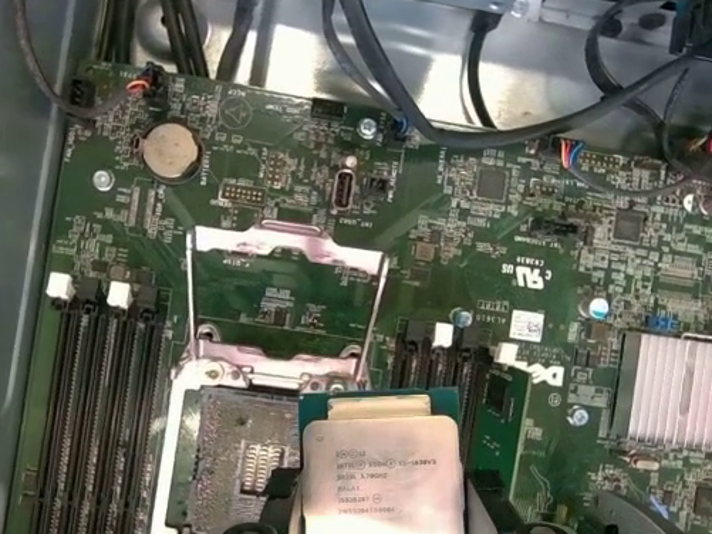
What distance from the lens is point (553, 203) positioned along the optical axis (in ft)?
0.739

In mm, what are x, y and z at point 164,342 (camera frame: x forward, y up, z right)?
(211, -29, -72)

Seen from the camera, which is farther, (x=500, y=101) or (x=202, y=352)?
(x=500, y=101)

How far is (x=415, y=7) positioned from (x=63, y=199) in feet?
0.525

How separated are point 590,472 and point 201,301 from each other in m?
0.168

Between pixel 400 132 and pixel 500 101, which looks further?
pixel 500 101

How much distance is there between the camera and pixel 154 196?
8.33 inches

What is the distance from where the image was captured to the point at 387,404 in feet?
0.528

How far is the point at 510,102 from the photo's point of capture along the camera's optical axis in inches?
9.34

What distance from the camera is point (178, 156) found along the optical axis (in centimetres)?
20.7

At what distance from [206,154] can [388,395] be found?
115mm

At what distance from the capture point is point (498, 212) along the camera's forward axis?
0.223 meters

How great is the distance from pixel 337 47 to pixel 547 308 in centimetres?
13.0

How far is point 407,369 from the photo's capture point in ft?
0.705

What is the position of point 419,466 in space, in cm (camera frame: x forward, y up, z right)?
(15.3, -5.4, 1.7)

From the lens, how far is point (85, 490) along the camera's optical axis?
20.8 cm

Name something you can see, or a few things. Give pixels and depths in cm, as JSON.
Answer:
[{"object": "cpu", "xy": [378, 486], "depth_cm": 15.2}]

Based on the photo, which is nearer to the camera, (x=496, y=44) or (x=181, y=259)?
(x=181, y=259)
